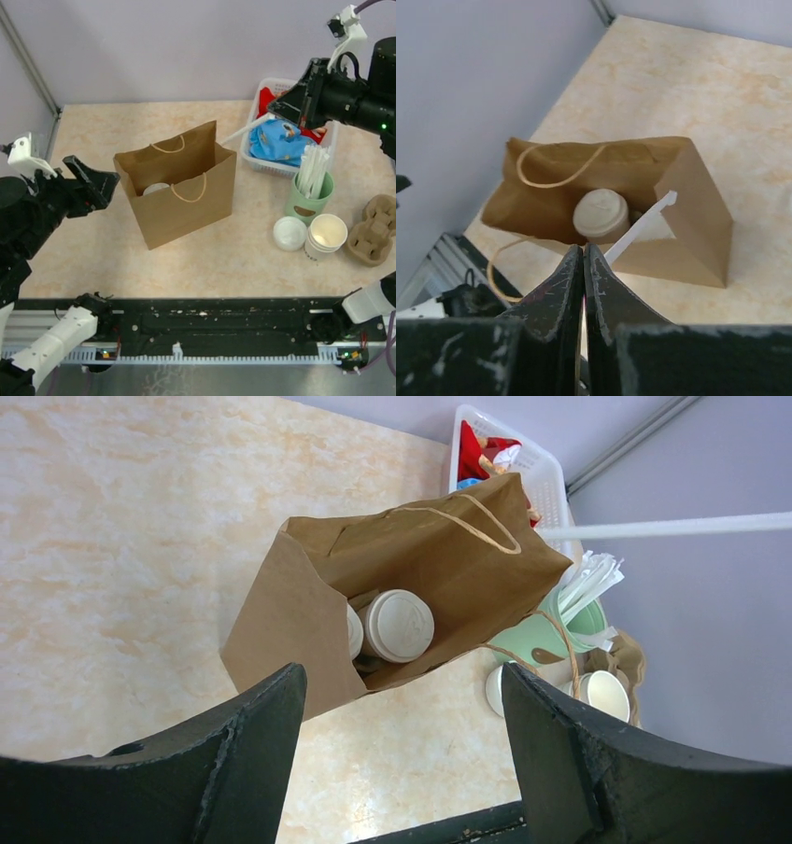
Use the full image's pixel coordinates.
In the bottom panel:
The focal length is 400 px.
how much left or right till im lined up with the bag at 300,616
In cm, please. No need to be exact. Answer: Left: 7cm
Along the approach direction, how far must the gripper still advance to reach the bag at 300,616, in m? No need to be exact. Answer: 0.11m
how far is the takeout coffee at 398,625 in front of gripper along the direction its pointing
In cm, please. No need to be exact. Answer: 16cm
